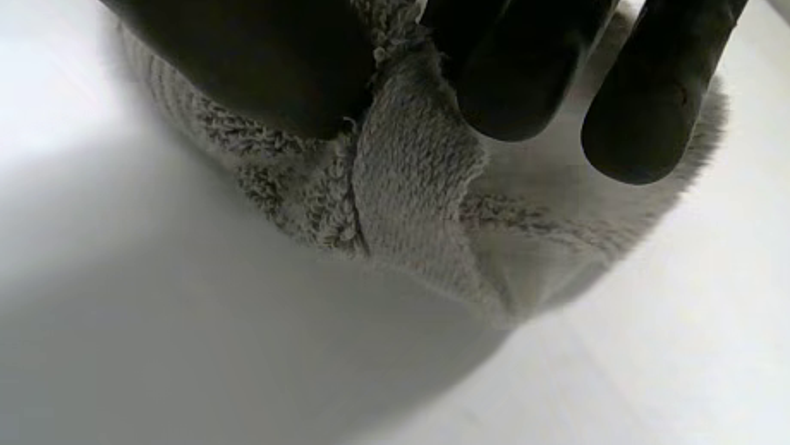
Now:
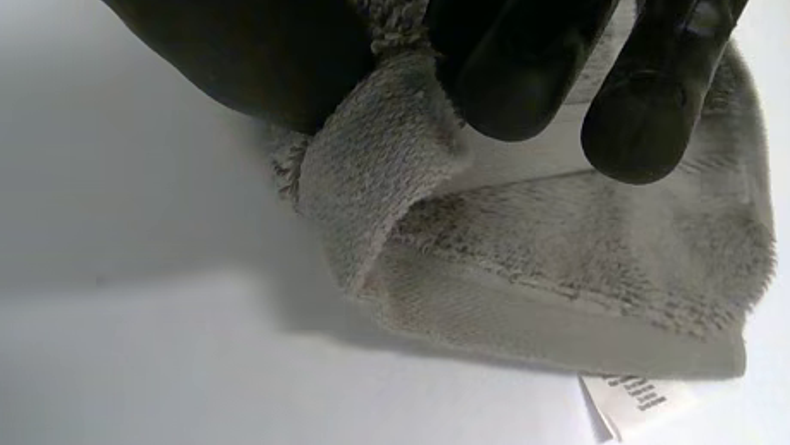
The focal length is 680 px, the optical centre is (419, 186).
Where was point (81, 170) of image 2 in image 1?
[133, 229]
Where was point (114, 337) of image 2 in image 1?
[208, 344]
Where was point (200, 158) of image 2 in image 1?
[219, 193]
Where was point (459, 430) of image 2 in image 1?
[506, 341]
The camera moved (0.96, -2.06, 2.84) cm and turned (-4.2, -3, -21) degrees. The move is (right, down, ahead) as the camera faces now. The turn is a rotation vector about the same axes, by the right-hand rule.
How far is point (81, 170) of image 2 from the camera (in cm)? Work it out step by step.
Same point in image 1: (133, 229)
Lens distortion: small
With the camera's turn undone = (133, 229) rotated by (4.2, 3, 21) degrees = (185, 83)
Shift in x = 185 − 81 = 104 px
Pixels from centre = 185 − 419 = -234 px
Depth = (focal length × move right − pixels from centre × move ahead) ÷ shift = (680 × 0.96 − (-234) × 2.84) ÷ 104 = (652.8 − (-664.56)) ÷ 104 = 1317.36 ÷ 104 = 12.7 cm
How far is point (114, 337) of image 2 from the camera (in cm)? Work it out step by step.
Same point in image 1: (208, 344)
Lens distortion: small
With the camera's turn undone = (208, 344) rotated by (4.2, 3, 21) degrees = (215, 214)
Shift in y = 214 − 337 = -123 px
Pixels from centre = 214 − 186 = 28 px
Depth = (focal length × move down − pixels from centre × move ahead) ÷ shift = (680 × (-2.06) − 28 × 2.84) ÷ (-123) = (-1400.8 − 79.52) ÷ (-123) = -1480.32 ÷ (-123) = 12.0 cm
